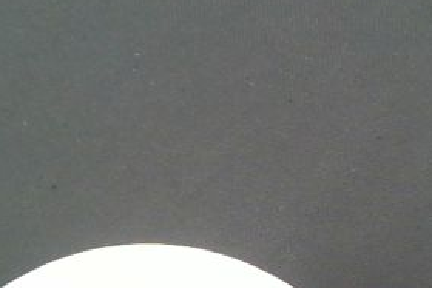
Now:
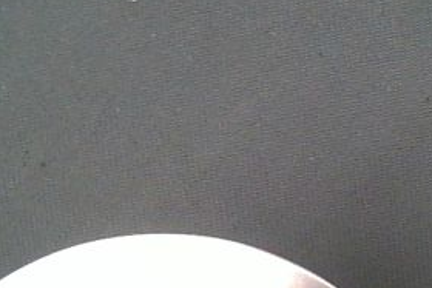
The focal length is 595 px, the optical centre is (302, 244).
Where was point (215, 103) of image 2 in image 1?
[201, 139]
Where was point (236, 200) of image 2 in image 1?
[217, 219]
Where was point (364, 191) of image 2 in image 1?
[326, 213]
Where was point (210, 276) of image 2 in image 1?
[193, 280]
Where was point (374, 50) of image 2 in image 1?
[334, 97]
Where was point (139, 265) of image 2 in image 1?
[132, 270]
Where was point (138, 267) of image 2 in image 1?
[131, 272]
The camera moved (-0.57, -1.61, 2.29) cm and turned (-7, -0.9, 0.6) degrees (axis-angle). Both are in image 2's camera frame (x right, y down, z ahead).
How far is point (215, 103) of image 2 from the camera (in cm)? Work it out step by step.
Match in image 1: (201, 139)
Lens distortion: small
With the camera's turn undone = (201, 139) rotated by (7, 0.9, -0.6) degrees = (206, 63)
Disparity in y = 63 - 103 = -40 px
Pixels from centre = 63 - 244 = -181 px
Depth = (focal length * move down - pixels from centre * move ahead) / disparity = (595 * (-1.61) - (-181) * 2.29) / (-40) = (-957.95 - (-414.49)) / (-40) = -543.46 / (-40) = 13.6 cm
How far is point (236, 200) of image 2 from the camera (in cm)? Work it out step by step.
Match in image 1: (217, 219)
Lens distortion: small
With the camera's turn undone = (217, 219) rotated by (7, 0.9, -0.6) degrees = (225, 146)
Disparity in y = 146 - 200 = -54 px
Pixels from centre = 146 - 244 = -98 px
Depth = (focal length * move down - pixels from centre * move ahead) / disparity = (595 * (-1.61) - (-98) * 2.29) / (-54) = (-957.95 - (-224.42)) / (-54) = -733.53 / (-54) = 13.6 cm
